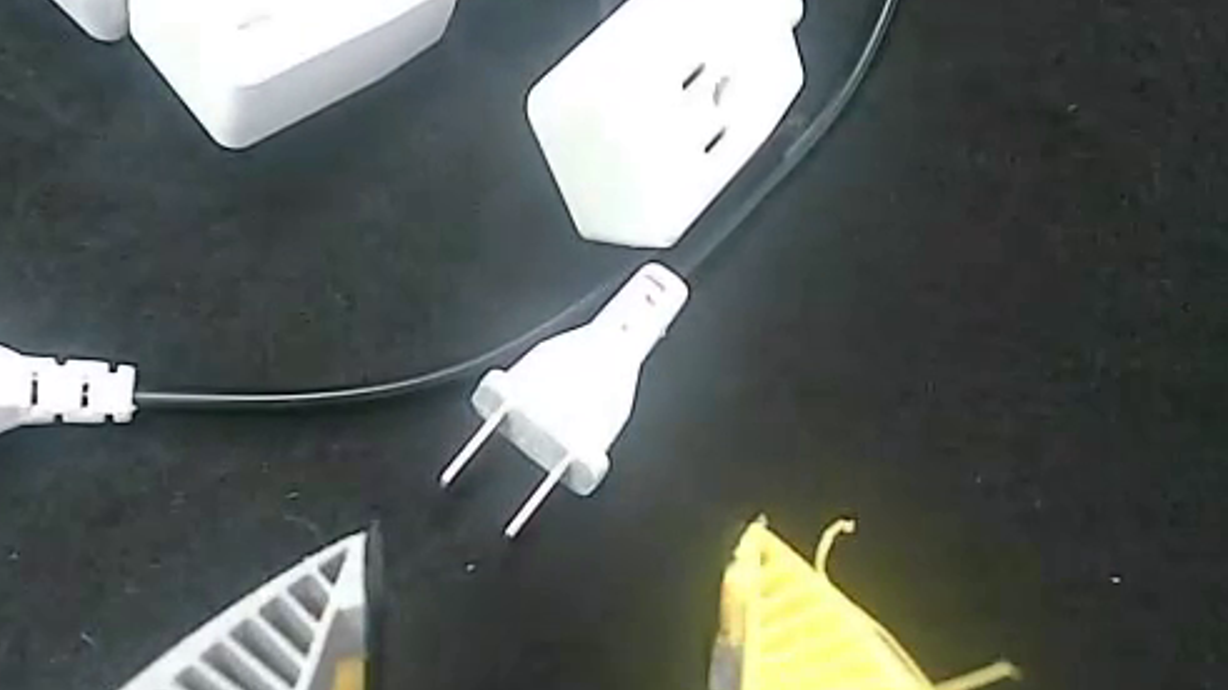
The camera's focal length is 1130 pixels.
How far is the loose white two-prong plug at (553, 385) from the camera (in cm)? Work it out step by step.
Real span ≈ 2.0 cm
Endpoints: (511, 366), (627, 419)
Apparent span = √((627 − 511)² + (419 − 366)²) = 128 px
Distance = focal length × real span ÷ apparent span = 1130 × 2.0 ÷ 128 = 17.7 cm
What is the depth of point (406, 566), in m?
0.175
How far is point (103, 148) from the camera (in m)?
0.188
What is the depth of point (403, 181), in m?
0.195
